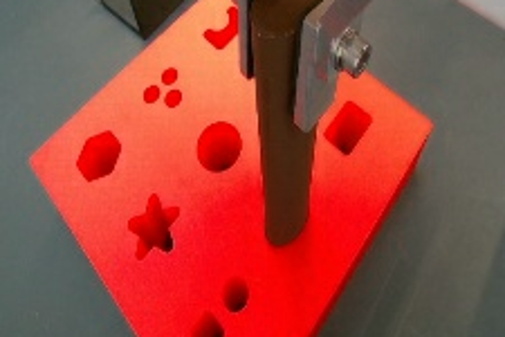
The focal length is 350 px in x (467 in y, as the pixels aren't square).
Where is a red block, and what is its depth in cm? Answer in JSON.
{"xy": [225, 317], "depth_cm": 22.0}
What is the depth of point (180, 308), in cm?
22.4
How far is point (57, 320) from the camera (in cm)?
27.4
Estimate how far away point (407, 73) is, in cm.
35.8
